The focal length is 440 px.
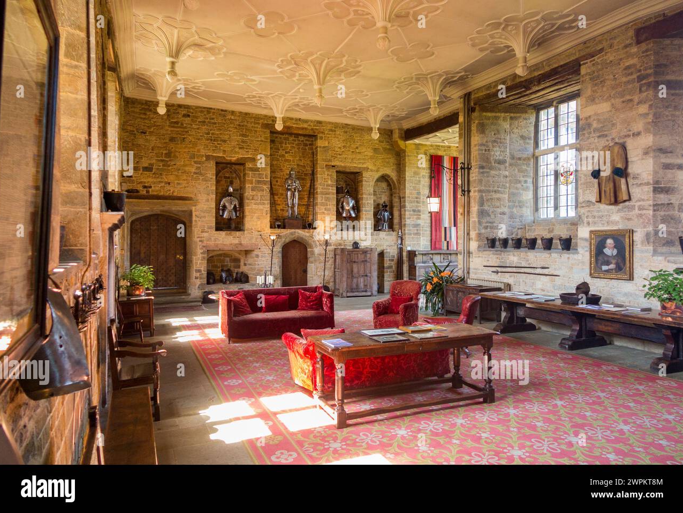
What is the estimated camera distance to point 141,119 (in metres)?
11.1

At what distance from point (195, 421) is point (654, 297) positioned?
597 centimetres

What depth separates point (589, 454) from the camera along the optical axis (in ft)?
10.6

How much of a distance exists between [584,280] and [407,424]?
5.18 m

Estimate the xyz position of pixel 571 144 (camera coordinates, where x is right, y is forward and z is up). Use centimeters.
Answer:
(493, 935, 239)

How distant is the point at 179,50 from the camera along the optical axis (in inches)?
315

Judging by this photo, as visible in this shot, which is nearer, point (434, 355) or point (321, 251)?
point (434, 355)

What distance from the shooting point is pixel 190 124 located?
1168cm

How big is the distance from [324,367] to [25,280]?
10.8 feet

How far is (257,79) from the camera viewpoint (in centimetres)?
1016

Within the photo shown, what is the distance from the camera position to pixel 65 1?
320 centimetres

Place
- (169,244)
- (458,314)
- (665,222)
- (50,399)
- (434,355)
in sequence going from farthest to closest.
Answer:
(169,244)
(458,314)
(665,222)
(434,355)
(50,399)

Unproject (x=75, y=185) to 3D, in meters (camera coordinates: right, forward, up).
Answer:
(-2.04, 3.35, 0.54)

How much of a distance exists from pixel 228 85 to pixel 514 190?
722 centimetres

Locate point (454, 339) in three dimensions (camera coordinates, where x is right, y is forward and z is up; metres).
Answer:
(1.10, 4.28, -0.81)

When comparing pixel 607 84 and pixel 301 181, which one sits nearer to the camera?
pixel 607 84

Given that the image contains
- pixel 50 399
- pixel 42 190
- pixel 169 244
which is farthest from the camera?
pixel 169 244

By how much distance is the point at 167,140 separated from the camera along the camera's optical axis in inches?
449

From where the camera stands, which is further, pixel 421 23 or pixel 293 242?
pixel 293 242

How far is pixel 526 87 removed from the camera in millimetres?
8754

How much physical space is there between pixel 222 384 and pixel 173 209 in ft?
24.6

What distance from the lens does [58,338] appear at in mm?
1489

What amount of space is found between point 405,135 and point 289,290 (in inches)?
321
